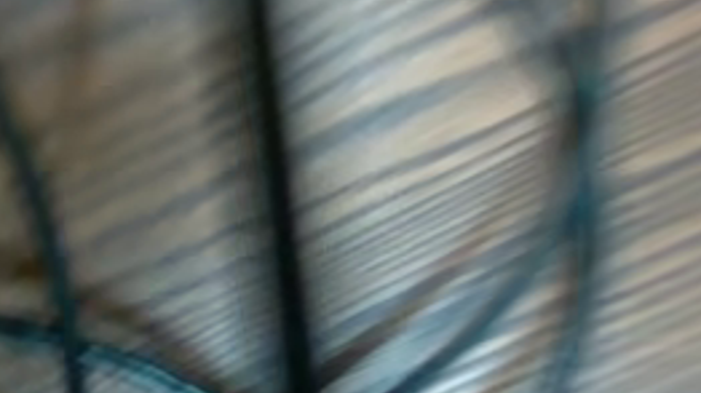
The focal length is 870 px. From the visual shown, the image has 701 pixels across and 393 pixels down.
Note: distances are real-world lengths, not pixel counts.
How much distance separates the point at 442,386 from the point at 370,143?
0.051 meters

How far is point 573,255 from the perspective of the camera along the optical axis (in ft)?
0.571

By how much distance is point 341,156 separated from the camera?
158mm

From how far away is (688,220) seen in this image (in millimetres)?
179

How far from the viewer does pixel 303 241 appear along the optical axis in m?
0.159

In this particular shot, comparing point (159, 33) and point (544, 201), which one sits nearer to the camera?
point (159, 33)

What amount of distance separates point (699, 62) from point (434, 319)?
0.219ft

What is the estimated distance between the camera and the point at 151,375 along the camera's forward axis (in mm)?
157

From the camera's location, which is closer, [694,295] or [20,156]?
[20,156]

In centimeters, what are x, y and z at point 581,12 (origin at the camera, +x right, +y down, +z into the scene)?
(4.0, -3.2, 16.4)

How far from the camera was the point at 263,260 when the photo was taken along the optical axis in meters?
0.158

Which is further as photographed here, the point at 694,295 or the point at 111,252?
the point at 694,295

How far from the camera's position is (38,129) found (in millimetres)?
143

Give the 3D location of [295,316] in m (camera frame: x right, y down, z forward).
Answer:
(-0.010, 0.023, 0.162)

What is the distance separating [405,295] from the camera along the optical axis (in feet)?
0.547

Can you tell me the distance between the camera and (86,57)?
143mm

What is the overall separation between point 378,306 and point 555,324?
0.121 feet

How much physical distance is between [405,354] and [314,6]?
0.219ft

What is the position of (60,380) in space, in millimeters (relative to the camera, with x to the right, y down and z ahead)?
(-53, 34, 153)

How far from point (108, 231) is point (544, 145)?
0.265ft
